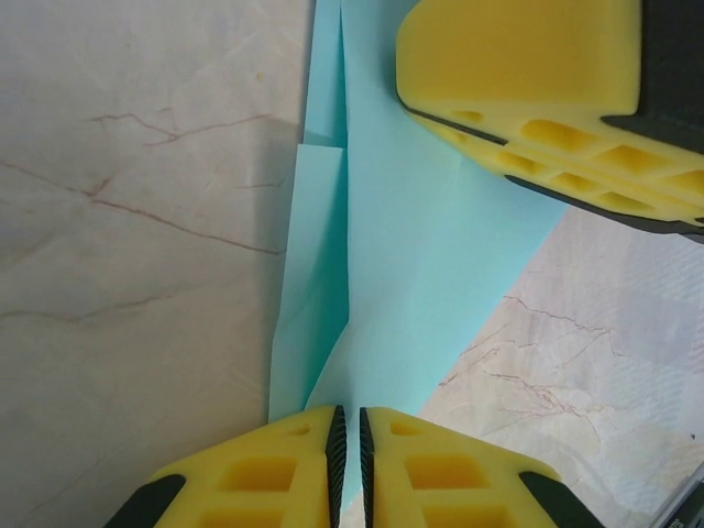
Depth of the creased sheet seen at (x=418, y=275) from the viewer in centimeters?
9.9
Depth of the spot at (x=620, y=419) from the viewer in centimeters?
21.2
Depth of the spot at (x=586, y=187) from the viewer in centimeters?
8.8
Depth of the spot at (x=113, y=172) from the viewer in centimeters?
6.0
